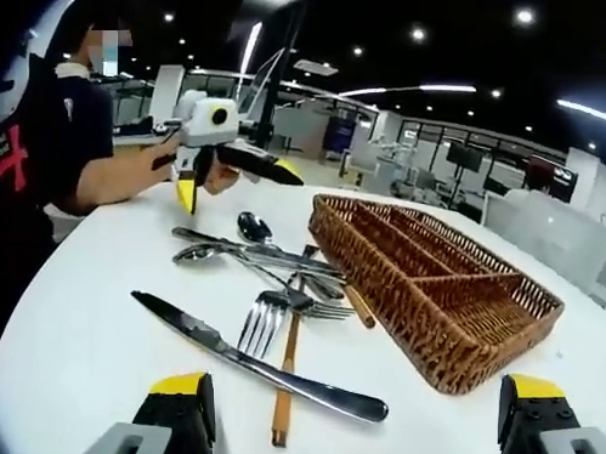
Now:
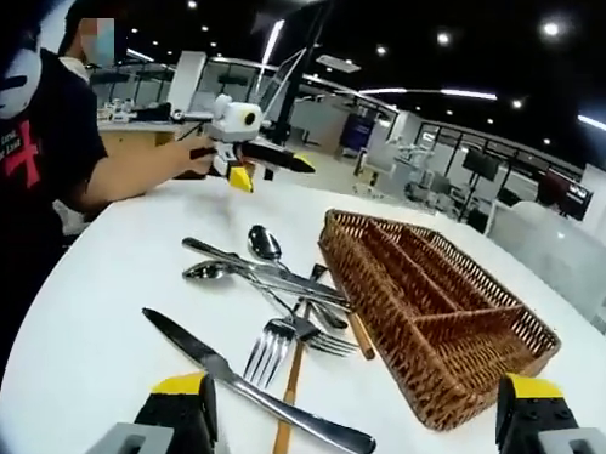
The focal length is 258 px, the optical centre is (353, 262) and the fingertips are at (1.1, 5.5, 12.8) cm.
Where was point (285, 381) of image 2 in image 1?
[282, 350]
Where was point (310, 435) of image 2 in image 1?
[313, 403]
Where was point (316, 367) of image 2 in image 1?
[314, 336]
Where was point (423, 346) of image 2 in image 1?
[425, 303]
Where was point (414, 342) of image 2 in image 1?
[415, 301]
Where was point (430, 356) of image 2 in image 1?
[434, 311]
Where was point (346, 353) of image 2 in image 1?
[345, 317]
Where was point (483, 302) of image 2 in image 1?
[481, 270]
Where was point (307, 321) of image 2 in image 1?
[302, 293]
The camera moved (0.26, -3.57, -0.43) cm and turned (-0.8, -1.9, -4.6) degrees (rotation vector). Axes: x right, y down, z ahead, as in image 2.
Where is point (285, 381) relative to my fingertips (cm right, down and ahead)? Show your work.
Match in image 1: (282, 350)
Lens distortion: too large to triangulate
Estimated depth ≈ 18.6 cm
Right of the camera ≈ -5.5 cm
Down from the camera ≈ 9.6 cm
Offset = (right, down, depth) − fingertips = (-5.5, 9.6, 18.6) − (1.1, 5.5, 12.8) = (-6.6, 4.1, 5.8) cm
Would closing now pinch that exact spot? no
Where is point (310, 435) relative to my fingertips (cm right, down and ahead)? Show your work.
Match in image 1: (313, 403)
Lens distortion: too large to triangulate
Estimated depth ≈ 15.3 cm
Right of the camera ≈ -3.1 cm
Down from the camera ≈ 12.5 cm
Offset = (right, down, depth) − fingertips = (-3.1, 12.5, 15.3) − (1.1, 5.5, 12.8) = (-4.2, 7.0, 2.5) cm
Would closing now pinch that exact spot? no
